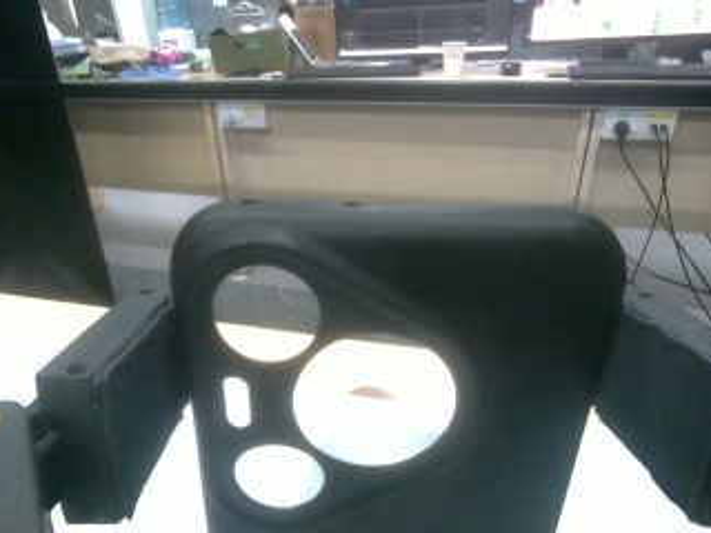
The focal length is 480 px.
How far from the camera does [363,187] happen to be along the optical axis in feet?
5.492

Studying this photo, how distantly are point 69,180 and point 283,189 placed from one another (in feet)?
2.232

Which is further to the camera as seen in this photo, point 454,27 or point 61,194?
point 454,27

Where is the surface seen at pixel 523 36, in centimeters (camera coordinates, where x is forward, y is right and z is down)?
(164.6, 56.8, -78.1)

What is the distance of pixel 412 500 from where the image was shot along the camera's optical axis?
91 millimetres

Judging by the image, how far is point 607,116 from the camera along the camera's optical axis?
53.68 inches

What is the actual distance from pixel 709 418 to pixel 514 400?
28 millimetres

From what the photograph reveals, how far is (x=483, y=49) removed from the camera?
167.3cm

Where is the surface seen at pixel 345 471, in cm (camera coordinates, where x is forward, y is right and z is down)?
(9.0, -0.2, 3.9)

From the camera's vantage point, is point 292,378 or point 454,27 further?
point 454,27

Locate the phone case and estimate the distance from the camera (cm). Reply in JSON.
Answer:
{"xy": [396, 367], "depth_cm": 43.6}

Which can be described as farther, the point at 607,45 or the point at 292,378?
the point at 607,45

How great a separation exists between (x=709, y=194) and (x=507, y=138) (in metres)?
0.567

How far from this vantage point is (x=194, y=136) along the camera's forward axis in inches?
66.76

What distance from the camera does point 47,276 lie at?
1.451 metres

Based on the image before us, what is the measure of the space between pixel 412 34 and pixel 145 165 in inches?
43.18

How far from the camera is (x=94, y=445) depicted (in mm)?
65

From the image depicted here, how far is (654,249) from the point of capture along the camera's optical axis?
1.550 m
